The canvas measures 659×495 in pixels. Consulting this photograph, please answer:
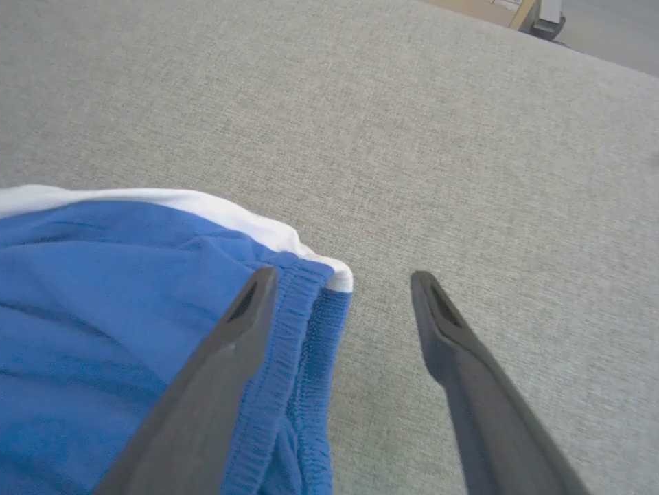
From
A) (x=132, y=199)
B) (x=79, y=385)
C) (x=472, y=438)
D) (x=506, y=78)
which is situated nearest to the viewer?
(x=472, y=438)

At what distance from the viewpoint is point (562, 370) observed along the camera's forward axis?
0.149 m

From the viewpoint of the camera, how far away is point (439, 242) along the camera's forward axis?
164mm

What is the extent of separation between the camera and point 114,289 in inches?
5.10

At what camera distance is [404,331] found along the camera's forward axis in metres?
0.151

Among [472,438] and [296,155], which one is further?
[296,155]

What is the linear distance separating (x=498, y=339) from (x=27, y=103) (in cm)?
27.2

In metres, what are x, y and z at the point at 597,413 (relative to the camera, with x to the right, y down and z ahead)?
(0.117, 0.072, 0.144)

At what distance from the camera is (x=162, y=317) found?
12.9 centimetres

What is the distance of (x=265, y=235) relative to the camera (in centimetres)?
14.8

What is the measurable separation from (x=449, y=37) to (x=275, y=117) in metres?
0.128

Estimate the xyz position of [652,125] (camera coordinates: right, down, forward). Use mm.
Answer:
(198, -75, 201)

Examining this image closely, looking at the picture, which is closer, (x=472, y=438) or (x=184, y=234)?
(x=472, y=438)

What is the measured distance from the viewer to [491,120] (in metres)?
0.191

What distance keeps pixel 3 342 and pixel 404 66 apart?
23.4cm

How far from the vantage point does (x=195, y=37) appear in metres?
0.201

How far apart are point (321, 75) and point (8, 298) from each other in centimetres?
18.3

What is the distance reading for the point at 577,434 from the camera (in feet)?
0.465

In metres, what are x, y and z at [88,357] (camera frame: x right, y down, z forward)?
(-0.091, 0.041, 0.127)

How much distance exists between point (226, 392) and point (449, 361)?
0.165 feet

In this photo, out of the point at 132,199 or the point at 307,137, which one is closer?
the point at 132,199

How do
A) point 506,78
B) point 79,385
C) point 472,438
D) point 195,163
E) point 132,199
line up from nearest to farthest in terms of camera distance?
point 472,438
point 79,385
point 132,199
point 195,163
point 506,78

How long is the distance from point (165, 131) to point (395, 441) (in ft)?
0.607
